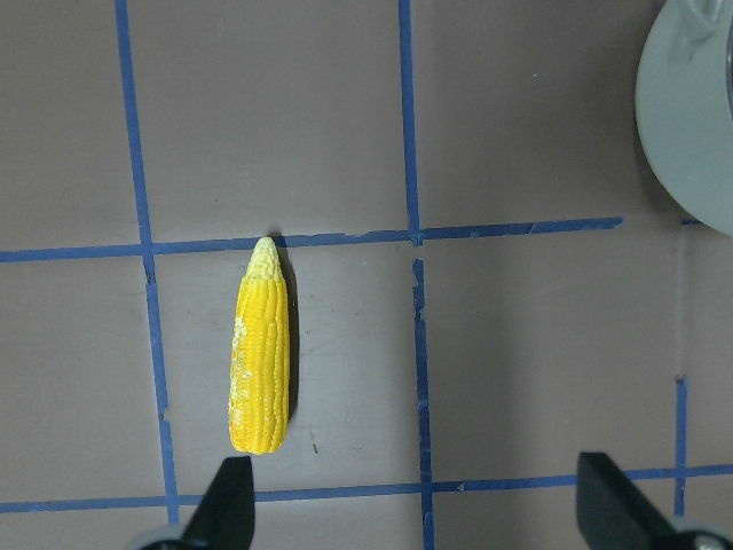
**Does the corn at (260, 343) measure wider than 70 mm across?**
No

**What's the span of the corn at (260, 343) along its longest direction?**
Approximately 18.2 cm

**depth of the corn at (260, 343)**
Approximately 44.2 cm

